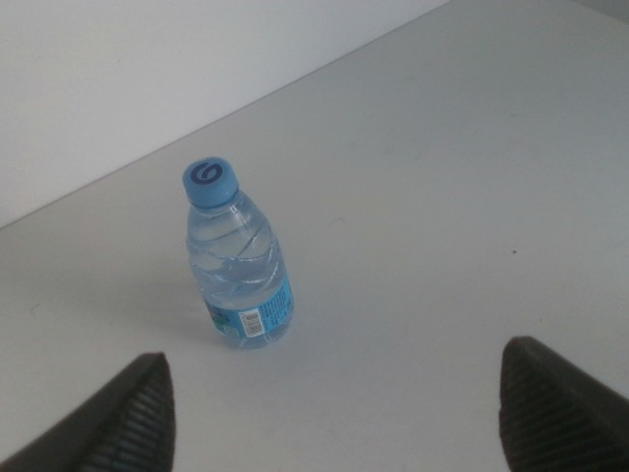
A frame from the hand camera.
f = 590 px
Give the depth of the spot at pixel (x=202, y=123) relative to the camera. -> 65.1 cm.
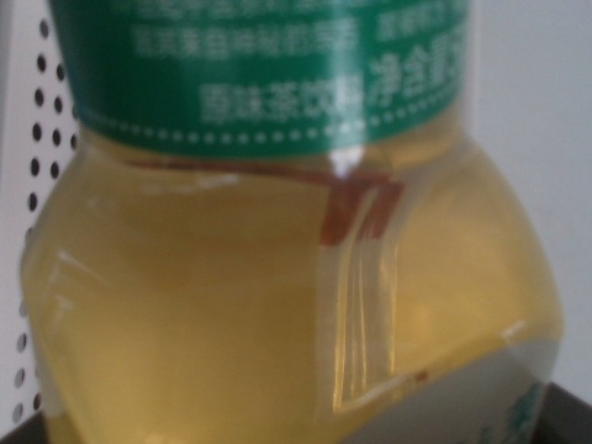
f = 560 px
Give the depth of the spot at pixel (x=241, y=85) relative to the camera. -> 26.4 cm.
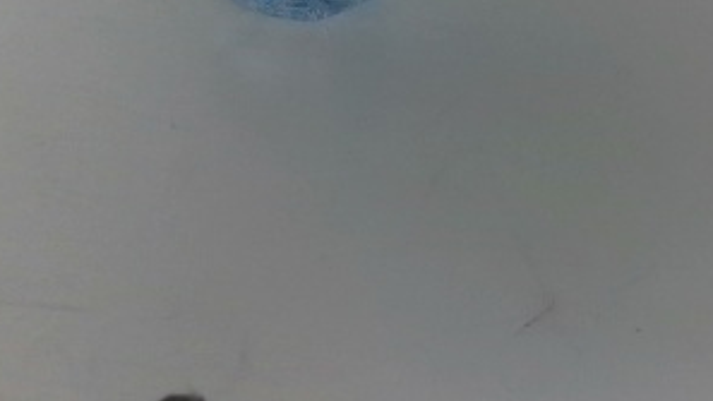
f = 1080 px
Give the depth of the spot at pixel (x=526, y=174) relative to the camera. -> 33.8 cm.
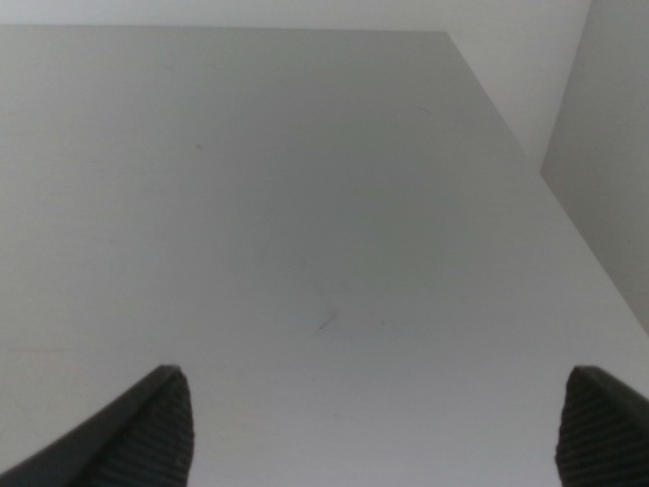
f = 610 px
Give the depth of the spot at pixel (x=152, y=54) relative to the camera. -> 55.1 cm.
